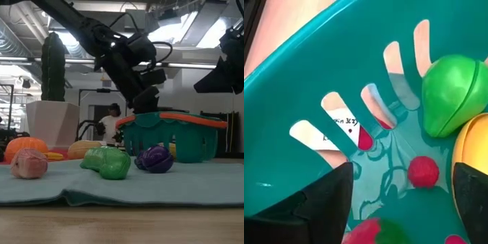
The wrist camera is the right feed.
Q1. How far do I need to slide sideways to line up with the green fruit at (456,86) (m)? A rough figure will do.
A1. 0.04 m to the right.

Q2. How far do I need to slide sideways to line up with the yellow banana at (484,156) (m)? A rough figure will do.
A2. 0.05 m to the right.

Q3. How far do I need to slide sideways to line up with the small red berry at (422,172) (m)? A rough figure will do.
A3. 0.02 m to the right.

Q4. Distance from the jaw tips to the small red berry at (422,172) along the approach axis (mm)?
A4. 57 mm forward.

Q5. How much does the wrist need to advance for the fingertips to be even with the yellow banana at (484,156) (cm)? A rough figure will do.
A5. 4 cm ahead.

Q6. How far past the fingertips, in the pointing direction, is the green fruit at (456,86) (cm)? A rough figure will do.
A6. That'd be 6 cm.

